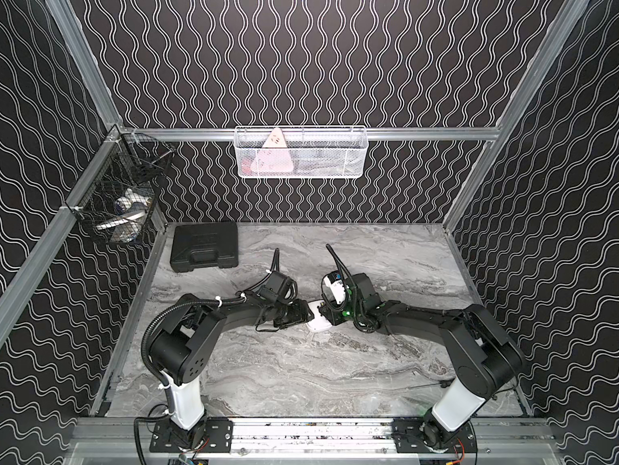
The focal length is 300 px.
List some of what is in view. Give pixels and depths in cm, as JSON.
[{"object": "silver items in black basket", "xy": [129, 209], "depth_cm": 87.7}, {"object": "aluminium base rail", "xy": [88, 437], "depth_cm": 77.0}, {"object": "pink triangular card", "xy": [274, 156], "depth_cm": 88.2}]
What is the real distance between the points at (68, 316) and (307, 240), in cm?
78.4
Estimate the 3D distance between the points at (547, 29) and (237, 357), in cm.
119.0
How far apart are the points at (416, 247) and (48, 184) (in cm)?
114.9
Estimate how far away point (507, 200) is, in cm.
94.2
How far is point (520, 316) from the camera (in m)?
0.87
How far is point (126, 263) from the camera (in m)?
1.02
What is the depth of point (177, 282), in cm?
106.1
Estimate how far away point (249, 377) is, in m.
0.86
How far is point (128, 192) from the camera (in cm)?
91.0
